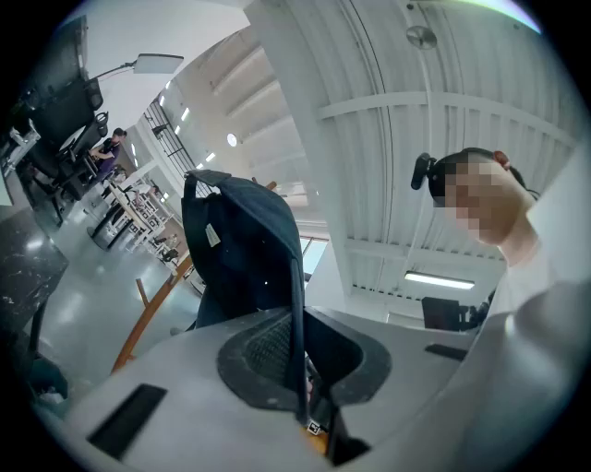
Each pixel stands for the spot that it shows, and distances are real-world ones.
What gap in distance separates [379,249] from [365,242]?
28.0 cm

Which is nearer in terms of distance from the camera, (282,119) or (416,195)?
(416,195)

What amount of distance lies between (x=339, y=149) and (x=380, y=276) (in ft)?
8.991

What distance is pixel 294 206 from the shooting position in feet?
21.069

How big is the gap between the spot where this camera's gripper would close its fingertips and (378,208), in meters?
2.067

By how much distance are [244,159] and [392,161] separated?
626.1cm

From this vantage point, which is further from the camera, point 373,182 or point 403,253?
point 403,253

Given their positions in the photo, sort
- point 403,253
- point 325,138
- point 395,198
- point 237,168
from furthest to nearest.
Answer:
point 237,168
point 403,253
point 395,198
point 325,138

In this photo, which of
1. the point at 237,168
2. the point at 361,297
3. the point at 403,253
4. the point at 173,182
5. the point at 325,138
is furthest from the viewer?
the point at 237,168

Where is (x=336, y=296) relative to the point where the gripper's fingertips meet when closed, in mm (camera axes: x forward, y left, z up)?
(3647, -1081, -1659)

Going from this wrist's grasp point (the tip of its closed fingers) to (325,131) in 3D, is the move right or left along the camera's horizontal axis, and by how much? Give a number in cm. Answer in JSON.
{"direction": "right", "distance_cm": 28.7}

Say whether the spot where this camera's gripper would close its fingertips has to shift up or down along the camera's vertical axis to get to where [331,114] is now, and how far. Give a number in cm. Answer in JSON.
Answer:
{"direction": "up", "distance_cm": 123.6}

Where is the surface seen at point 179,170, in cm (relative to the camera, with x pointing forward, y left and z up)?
(428.2, 478.2, 270.1)

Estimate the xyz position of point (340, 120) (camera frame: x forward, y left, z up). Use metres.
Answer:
(1.222, -0.452, 1.273)

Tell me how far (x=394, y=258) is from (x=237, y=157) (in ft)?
22.040

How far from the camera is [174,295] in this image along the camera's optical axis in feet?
13.058

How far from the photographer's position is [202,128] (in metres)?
4.001

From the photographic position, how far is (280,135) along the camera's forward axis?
4337mm

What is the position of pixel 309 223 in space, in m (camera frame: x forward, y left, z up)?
(5.878, -0.475, 0.572)

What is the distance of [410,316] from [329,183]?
3809 millimetres

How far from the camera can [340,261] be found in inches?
107.00

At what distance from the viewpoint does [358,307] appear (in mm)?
3355

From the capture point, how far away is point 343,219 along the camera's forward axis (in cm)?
216.7

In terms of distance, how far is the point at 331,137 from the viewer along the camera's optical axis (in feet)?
4.481

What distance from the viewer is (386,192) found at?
1565 millimetres

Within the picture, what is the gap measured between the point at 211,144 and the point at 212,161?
2.386ft

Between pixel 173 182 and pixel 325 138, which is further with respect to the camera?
pixel 173 182
